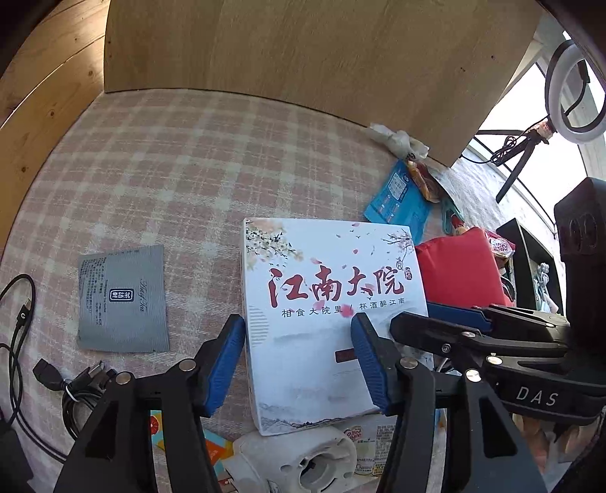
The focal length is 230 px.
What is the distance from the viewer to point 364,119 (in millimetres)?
254

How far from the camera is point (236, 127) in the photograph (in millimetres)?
204

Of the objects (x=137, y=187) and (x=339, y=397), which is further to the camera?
(x=137, y=187)

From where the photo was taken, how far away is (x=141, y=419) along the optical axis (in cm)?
4.9

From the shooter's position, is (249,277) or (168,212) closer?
(249,277)

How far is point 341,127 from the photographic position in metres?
0.25

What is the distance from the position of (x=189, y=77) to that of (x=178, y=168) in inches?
5.76

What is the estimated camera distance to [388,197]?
8.55 inches

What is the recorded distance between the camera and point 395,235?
151 mm

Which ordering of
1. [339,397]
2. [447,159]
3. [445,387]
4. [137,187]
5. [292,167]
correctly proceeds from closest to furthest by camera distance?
[445,387] → [339,397] → [137,187] → [292,167] → [447,159]

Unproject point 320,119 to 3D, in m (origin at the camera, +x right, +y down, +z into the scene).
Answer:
(0.026, -0.166, 0.244)

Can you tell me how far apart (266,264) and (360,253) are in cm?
5.7

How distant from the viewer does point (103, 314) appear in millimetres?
106

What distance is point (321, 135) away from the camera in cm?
23.1

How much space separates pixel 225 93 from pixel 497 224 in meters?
0.47

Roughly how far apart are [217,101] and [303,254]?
0.22m

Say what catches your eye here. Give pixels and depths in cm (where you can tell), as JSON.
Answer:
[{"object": "white box", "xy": [326, 303], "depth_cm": 12.2}, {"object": "checked tablecloth", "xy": [182, 182], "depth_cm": 16.7}, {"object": "wooden board", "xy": [303, 57], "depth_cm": 18.8}, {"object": "black cable", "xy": [23, 322]}, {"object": "grey sachet", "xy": [121, 300], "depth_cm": 11.6}]

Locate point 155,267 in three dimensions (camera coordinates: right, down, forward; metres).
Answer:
(-0.098, 0.007, 0.137)
